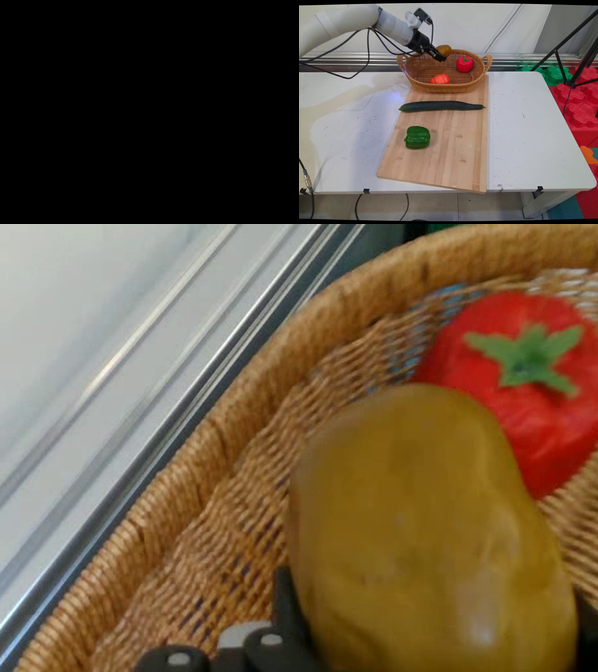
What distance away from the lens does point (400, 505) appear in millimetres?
147

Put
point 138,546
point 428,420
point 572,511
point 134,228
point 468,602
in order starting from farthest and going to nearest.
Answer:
point 134,228, point 572,511, point 138,546, point 428,420, point 468,602

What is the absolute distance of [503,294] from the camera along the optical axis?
28.9 centimetres

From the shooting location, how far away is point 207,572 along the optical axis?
10.98 inches

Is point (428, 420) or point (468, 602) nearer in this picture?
point (468, 602)

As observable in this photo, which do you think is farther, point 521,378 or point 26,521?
point 26,521

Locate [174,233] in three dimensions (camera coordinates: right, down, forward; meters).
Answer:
(-0.074, -0.127, 0.469)

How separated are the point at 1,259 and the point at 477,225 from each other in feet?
0.70

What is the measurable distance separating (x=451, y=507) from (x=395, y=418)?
0.083ft

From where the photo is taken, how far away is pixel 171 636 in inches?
10.77

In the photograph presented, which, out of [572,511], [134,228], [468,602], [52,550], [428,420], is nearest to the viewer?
[468,602]

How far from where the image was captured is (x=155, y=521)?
0.25 meters

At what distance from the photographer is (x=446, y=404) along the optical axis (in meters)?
0.16

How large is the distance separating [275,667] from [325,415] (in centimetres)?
19.0

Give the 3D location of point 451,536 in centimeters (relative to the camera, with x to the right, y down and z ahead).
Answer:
(2.7, 1.6, 14.0)

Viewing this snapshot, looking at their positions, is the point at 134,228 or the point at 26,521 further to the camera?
the point at 134,228

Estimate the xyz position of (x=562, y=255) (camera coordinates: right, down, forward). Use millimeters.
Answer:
(99, -73, 305)

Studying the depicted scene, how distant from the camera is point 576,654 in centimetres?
14.3

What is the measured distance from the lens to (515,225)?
0.981 feet

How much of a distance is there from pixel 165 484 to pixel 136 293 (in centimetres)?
23.0

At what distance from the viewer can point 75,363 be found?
1.384 feet

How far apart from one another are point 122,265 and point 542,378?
0.861ft
